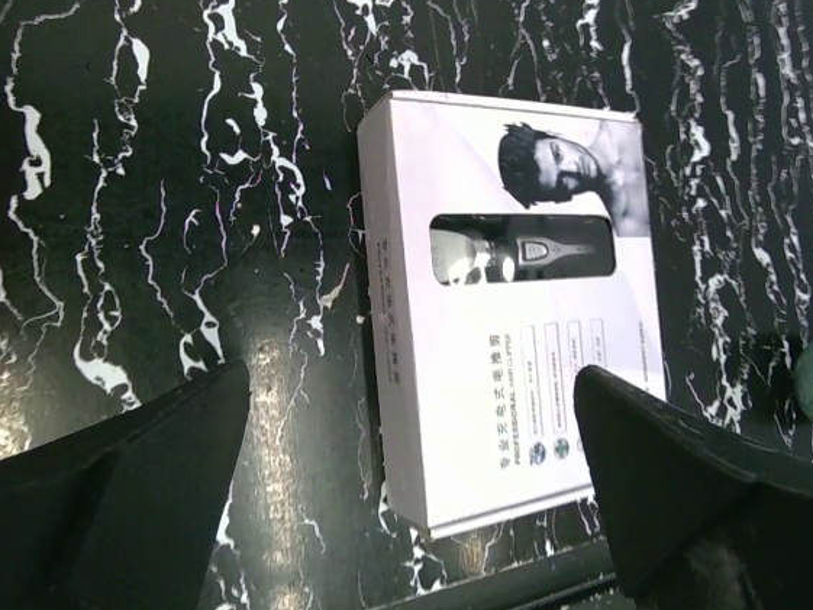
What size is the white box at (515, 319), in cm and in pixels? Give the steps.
Real span ≈ 27.2 cm
Opposite edges: (497, 100), (531, 512)
Apparent span = √((531 − 497)² + (512 − 100)²) = 413 px
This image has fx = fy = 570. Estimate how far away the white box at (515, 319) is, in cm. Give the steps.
Depth = focal length × real span / apparent span = 570 × 27.2 / 413 = 37.5 cm
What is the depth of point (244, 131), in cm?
36.2
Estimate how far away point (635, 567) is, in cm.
10.7
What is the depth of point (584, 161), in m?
0.404
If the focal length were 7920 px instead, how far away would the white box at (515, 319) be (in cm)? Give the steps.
Depth = focal length × real span / apparent span = 7920 × 27.2 / 413 = 521.6 cm
